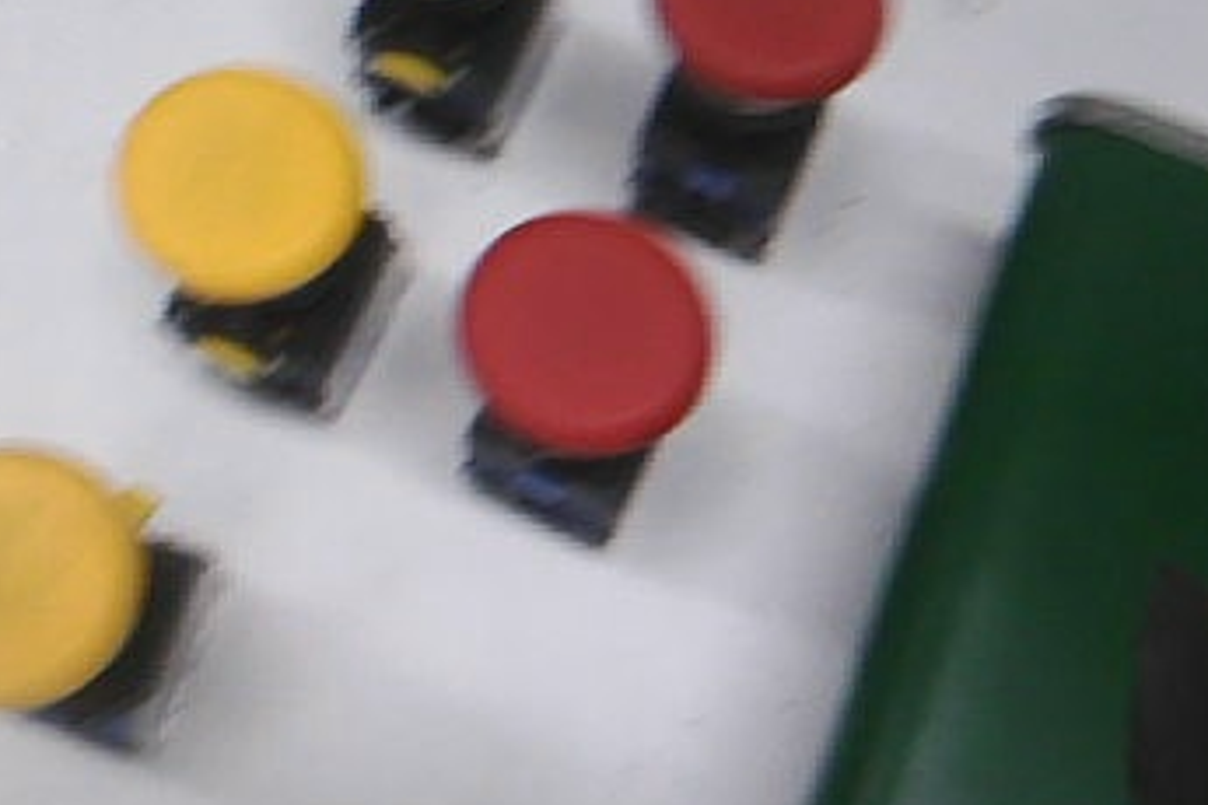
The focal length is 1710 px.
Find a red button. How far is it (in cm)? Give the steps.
Position in the image: (582, 327)
Edges: (460, 336), (709, 336)
Size in the image = 709 - 460 = 249 px
Real size ≈ 3.6 cm
Depth = focal length × real size / size in the image = 1710 × 3.6 / 249 = 24.7 cm
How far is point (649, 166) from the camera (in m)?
0.31
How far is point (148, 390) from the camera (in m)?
0.32
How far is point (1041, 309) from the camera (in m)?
0.26
